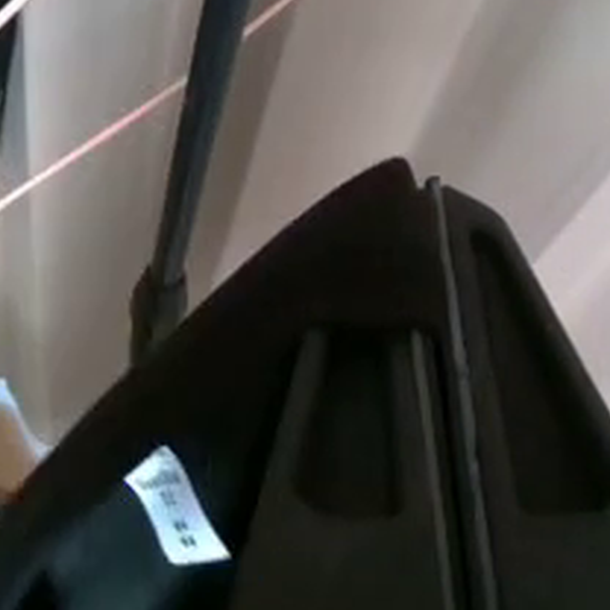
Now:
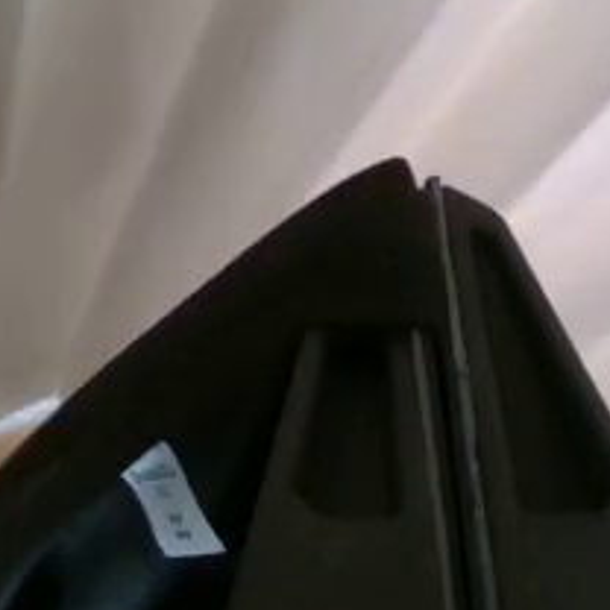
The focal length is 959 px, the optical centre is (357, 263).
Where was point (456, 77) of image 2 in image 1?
out of view
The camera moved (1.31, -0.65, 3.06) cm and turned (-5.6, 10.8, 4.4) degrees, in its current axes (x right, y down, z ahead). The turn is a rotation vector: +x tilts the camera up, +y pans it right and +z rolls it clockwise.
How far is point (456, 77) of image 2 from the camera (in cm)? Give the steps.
In image 1: out of view, so can't triangulate
Estimated depth: about 69.4 cm
